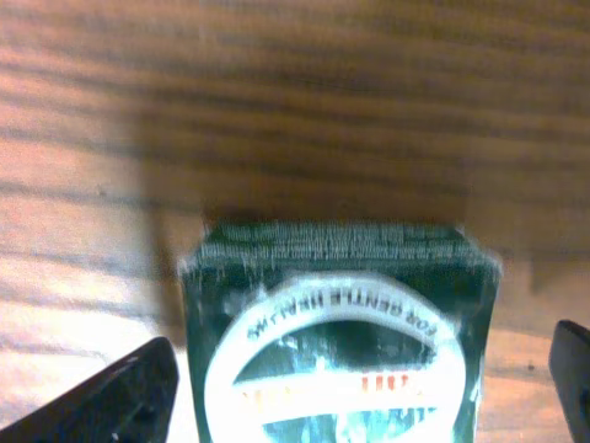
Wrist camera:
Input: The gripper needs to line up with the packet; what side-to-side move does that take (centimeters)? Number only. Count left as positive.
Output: 0.3
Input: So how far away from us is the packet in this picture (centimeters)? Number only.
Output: 8.6
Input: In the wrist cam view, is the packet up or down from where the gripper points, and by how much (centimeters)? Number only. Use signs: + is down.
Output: -1.8
